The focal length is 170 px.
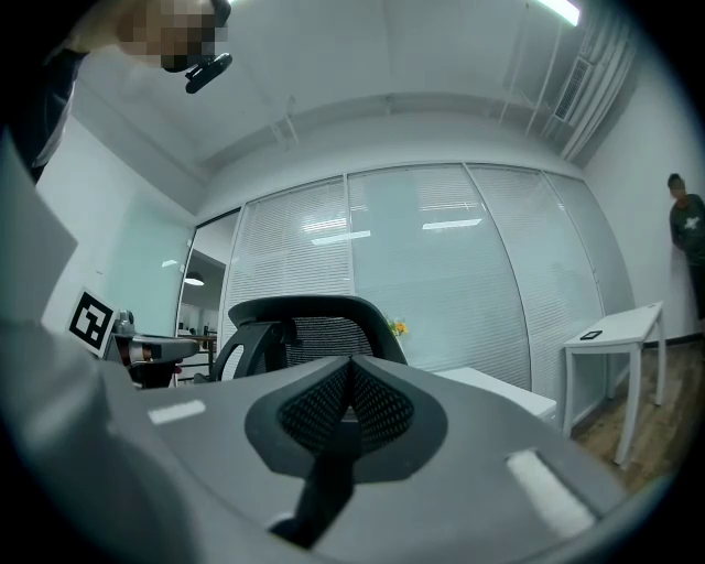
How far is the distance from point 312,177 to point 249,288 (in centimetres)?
112.6

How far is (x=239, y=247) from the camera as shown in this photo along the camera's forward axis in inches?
52.84

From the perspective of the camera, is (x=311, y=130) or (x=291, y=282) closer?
(x=291, y=282)

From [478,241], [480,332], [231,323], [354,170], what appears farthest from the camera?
[354,170]

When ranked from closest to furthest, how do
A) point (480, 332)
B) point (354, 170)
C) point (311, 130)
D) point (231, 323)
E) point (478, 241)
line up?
1. point (480, 332)
2. point (478, 241)
3. point (231, 323)
4. point (354, 170)
5. point (311, 130)

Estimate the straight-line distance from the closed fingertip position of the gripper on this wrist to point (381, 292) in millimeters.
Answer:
893

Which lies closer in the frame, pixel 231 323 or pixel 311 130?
pixel 231 323

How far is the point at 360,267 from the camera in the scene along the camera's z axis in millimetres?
1054

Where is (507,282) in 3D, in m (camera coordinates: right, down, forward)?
(0.969, 0.028, 0.827)

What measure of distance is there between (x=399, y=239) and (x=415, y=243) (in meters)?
0.111

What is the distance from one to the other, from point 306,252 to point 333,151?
1.170 m

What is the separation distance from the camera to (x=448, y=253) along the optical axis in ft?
3.160

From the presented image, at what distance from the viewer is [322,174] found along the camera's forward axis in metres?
1.389

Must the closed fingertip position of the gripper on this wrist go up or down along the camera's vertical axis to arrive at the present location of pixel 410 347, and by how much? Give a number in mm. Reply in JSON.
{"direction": "down", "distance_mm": 333}

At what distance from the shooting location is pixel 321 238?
118.6 centimetres

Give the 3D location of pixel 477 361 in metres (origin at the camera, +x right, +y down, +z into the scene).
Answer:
(0.701, 0.474, 0.753)

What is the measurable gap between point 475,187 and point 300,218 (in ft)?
4.748

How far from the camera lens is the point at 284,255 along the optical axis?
121.3 cm

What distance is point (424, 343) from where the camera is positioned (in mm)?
850

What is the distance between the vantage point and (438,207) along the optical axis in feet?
3.509

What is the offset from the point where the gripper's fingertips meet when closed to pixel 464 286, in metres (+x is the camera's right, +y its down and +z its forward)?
(0.670, 0.000, 0.781)

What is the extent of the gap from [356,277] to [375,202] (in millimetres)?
603

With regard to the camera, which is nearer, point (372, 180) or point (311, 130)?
point (372, 180)

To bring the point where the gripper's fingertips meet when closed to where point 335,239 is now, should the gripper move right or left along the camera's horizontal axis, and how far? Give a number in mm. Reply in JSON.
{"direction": "left", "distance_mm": 119}

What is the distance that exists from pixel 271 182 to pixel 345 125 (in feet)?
3.805

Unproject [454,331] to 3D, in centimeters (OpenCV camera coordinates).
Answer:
(57.0, 29.9, 83.3)

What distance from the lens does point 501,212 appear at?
37.66 inches
